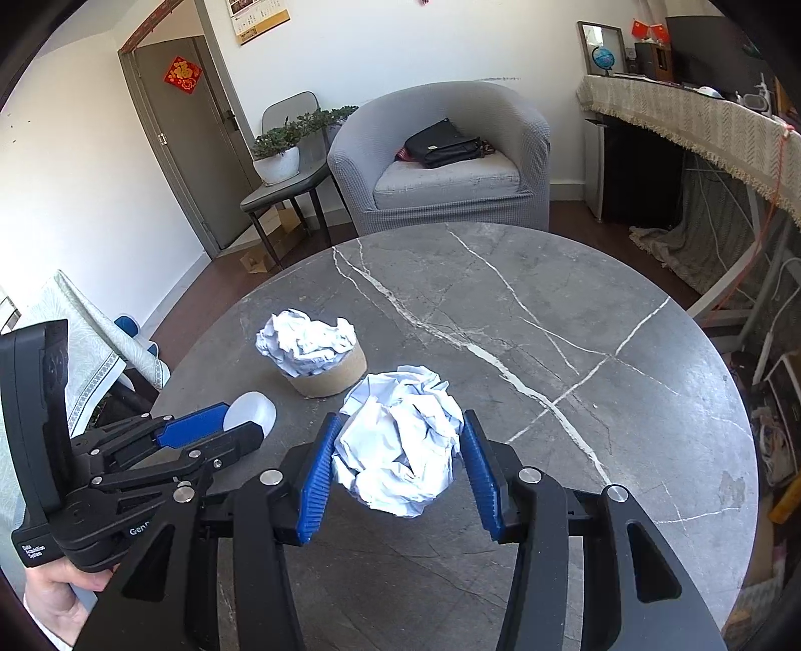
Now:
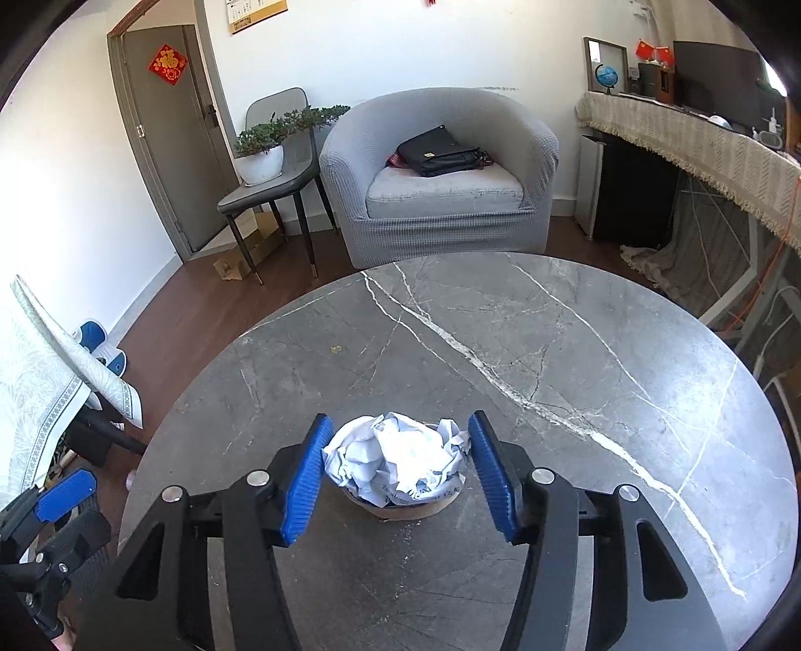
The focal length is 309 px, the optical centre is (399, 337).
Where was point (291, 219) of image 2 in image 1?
[311, 215]
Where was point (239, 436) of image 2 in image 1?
[231, 358]
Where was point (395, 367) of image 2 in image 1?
[336, 305]
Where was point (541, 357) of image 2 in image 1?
[443, 293]
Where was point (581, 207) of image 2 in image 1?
[589, 191]
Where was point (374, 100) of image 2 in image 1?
[379, 99]
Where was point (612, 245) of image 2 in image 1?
[621, 226]
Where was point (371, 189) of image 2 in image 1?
[379, 182]
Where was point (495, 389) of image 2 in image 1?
[399, 315]
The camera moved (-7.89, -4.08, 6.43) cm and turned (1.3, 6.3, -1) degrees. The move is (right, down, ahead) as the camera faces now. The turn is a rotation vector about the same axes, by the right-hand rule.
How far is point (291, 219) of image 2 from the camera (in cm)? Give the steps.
Match in image 1: (311, 215)
Lens distortion: too large to triangulate
Depth ~ 154.7 cm
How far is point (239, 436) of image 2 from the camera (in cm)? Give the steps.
Match in image 1: (231, 358)
Lens distortion: too large to triangulate
Depth ~ 16.6 cm
